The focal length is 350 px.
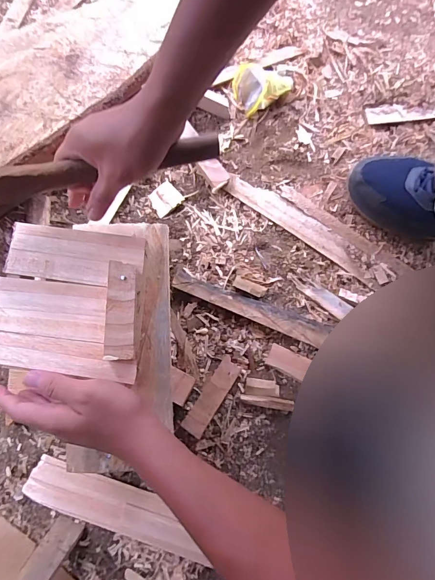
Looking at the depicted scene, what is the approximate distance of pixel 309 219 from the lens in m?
0.549

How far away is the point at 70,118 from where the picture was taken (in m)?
0.482

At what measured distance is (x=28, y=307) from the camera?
0.357m

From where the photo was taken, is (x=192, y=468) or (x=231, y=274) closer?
(x=192, y=468)

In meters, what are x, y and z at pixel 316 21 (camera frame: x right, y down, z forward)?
(0.170, -0.468, 0.609)

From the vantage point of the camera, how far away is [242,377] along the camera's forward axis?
1.674 ft

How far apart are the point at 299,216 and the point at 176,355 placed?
0.280 m

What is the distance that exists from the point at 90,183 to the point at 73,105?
24.1cm

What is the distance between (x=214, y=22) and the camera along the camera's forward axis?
0.232m

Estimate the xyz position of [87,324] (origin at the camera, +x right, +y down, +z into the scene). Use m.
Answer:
(-0.136, 0.035, 0.358)

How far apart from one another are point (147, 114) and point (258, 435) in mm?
422

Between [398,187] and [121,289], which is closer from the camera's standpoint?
[121,289]

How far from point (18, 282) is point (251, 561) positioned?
0.323 meters

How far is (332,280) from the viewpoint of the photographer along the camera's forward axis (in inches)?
21.30

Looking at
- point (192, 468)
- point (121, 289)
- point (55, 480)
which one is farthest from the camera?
point (55, 480)

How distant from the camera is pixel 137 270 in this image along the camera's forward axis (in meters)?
0.369

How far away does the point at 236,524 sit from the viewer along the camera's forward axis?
275 millimetres

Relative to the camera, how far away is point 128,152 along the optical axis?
0.292 metres

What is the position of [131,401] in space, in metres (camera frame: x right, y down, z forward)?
(-0.076, 0.097, 0.309)

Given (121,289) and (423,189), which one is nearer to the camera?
(121,289)

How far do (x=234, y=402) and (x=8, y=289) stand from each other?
1.065ft

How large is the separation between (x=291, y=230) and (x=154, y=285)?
9.76 inches

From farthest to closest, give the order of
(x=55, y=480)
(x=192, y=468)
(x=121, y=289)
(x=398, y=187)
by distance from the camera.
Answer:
1. (x=398, y=187)
2. (x=55, y=480)
3. (x=121, y=289)
4. (x=192, y=468)
